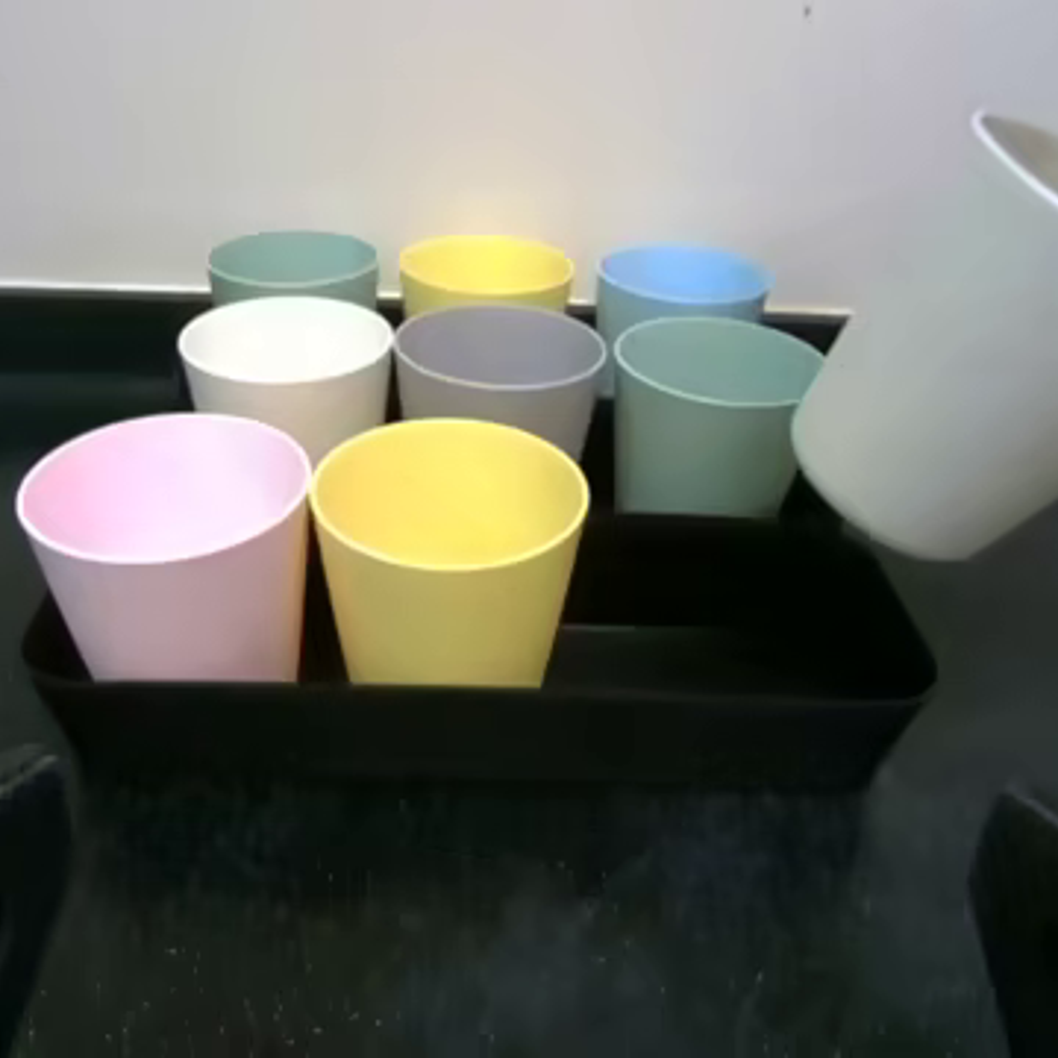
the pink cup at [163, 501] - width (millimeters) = 67
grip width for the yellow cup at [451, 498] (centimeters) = 6.5
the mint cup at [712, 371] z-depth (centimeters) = 36.3
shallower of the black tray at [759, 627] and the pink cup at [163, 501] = pink cup
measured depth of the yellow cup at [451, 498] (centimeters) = 29.3
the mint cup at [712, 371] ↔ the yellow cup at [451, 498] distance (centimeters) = 13.1
